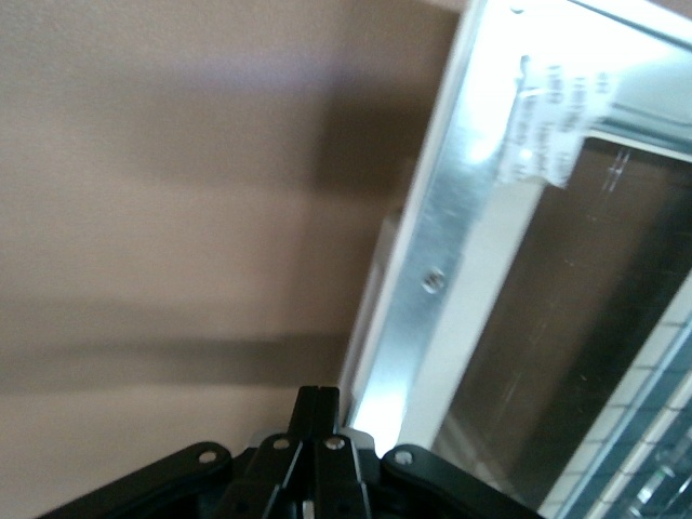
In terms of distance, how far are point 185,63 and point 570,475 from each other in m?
0.271

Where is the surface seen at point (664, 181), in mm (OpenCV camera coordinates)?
(145, -36, 190)

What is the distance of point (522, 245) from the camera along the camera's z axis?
0.190 m

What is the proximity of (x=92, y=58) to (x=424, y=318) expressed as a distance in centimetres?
12.5

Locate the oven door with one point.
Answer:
(476,249)

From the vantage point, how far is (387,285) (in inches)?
4.94

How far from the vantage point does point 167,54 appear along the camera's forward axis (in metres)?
0.126

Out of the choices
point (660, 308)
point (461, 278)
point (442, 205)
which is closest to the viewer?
point (442, 205)

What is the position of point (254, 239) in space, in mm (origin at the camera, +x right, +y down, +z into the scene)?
(-37, -8, 159)

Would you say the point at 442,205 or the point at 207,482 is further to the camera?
the point at 442,205

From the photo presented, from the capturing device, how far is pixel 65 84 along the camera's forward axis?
0.401 feet

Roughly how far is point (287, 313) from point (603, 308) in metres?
0.163

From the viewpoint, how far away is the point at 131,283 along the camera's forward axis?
6.07 inches

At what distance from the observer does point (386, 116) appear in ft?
0.493

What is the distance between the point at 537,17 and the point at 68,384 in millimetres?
204

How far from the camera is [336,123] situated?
5.80 inches

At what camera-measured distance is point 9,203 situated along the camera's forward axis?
13.2cm

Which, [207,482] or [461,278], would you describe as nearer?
[207,482]
